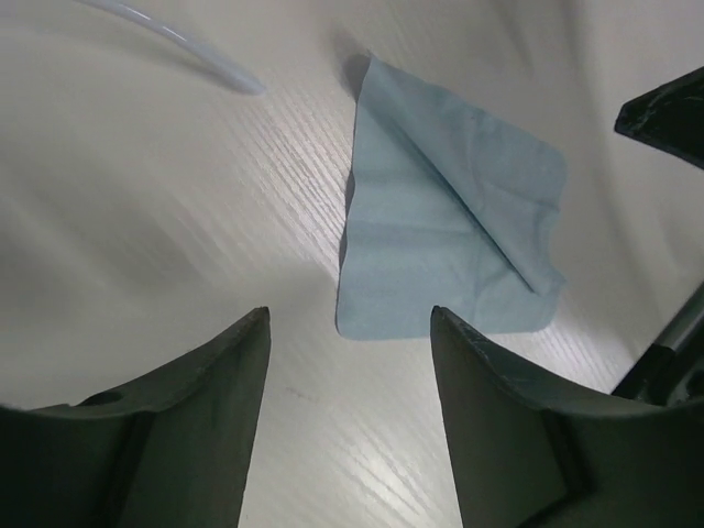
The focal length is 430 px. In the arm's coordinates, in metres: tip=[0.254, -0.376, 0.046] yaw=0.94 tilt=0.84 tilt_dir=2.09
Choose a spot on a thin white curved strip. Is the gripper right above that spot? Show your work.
Thin white curved strip: at (233, 74)
Where the gripper would land: (314, 297)
Gap right in the image ≈ -0.029 m
Gap up in the image ≈ 0.084 m
Image right, in the arm's axes = (cos(yaw), sin(yaw)) = (cos(0.94), sin(0.94)) = (0.590, 0.808)
Image up, in the arm's axes = (-sin(yaw), cos(yaw)) = (-0.808, 0.590)
Move = gap right × image right + gap up × image up = -0.029 × (0.590, 0.808) + 0.084 × (-0.808, 0.590) = (-0.085, 0.026) m
New position = tip + move = (0.254, -0.376) + (-0.085, 0.026) = (0.169, -0.350) m
Distance to move = √((-0.085)² + 0.026²) = 0.089 m
Lined up (within 0.02 m)? 0.089 ≥ 0.02, so no
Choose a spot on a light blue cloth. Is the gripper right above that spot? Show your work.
Light blue cloth: at (453, 215)
Where the gripper would land: (314, 297)
Gap right in the image ≈ 0.069 m
Gap up in the image ≈ 0.033 m
Image right, in the arm's axes = (cos(yaw), sin(yaw)) = (cos(0.94), sin(0.94)) = (0.590, 0.808)
Image up, in the arm's axes = (-sin(yaw), cos(yaw)) = (-0.808, 0.590)
Move = gap right × image right + gap up × image up = 0.069 × (0.590, 0.808) + 0.033 × (-0.808, 0.590) = (0.014, 0.075) m
New position = tip + move = (0.254, -0.376) + (0.014, 0.075) = (0.268, -0.301) m
Distance to move = √(0.014² + 0.075²) = 0.076 m
Lined up (within 0.02 m)? 0.076 ≥ 0.02, so no
